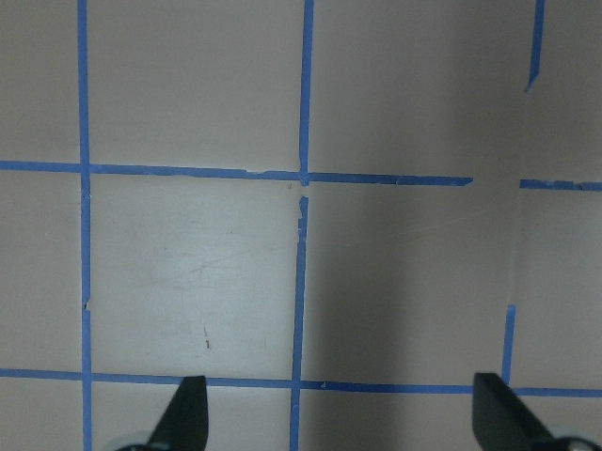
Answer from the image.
how far away is the point at (79, 205) from the camera in this shot
A: 33.4 centimeters
B: 23.3 centimeters
C: 47.9 centimeters
=> C
Any idea how far the point at (122, 327) is from the point at (79, 205)?
A: 14.5 centimeters
B: 23.2 centimeters
=> A
How far would I have to move to get from the point at (134, 77) to the point at (354, 268) in a straight line?
A: 66.9 centimeters
B: 31.4 centimeters
C: 14.8 centimeters
D: 142.5 centimeters
=> B
camera to the point at (514, 76) distance pls
A: 46.4 centimeters
B: 188.1 centimeters
C: 74.0 centimeters
D: 118.0 centimeters
=> A
How far away from the viewer does the point at (467, 261) sit?
A: 48.6 centimeters
B: 33.1 centimeters
=> A
